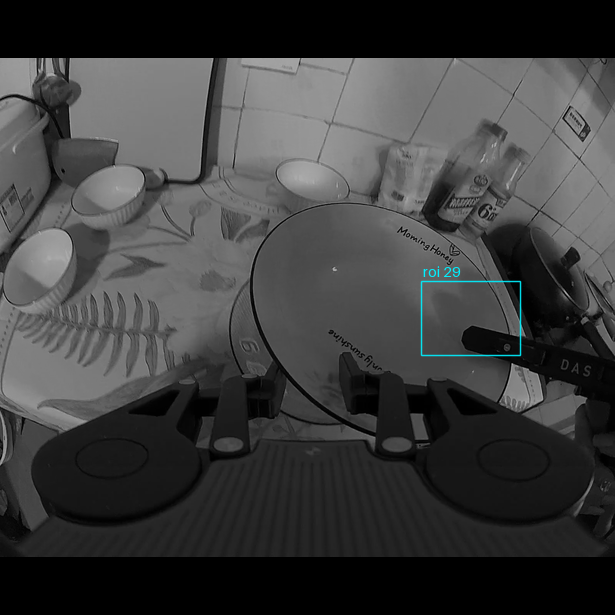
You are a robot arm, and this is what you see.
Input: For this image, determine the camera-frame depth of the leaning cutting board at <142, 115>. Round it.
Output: About 0.32 meters from the camera.
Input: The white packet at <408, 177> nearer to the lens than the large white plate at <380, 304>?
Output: no
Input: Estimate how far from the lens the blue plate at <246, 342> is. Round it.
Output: Estimated at 0.27 meters.
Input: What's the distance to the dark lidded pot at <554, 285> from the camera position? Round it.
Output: About 0.45 meters from the camera.
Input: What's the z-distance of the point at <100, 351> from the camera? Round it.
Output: The camera is 0.26 meters from the point at <100, 351>.
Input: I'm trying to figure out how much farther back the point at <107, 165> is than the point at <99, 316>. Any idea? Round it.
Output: I'd say 0.08 meters.
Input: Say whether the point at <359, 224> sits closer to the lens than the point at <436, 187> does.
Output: yes
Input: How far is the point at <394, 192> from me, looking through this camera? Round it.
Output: 0.50 meters or so.
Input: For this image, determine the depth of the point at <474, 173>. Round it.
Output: Maybe 0.44 meters.
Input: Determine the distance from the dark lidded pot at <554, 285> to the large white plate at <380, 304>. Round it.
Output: 0.52 meters or so.
